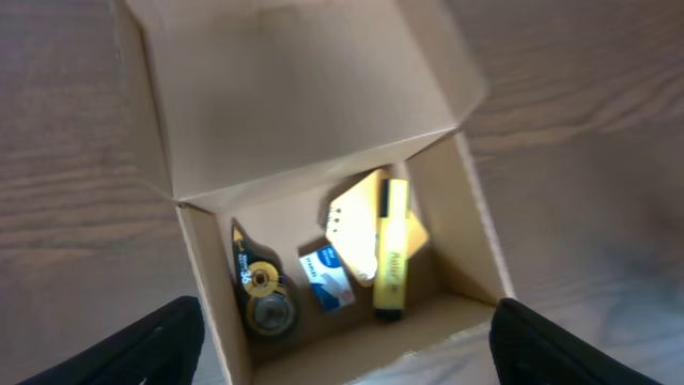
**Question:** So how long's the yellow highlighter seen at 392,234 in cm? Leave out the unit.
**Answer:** 11.6

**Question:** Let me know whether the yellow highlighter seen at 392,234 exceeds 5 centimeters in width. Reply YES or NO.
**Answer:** NO.

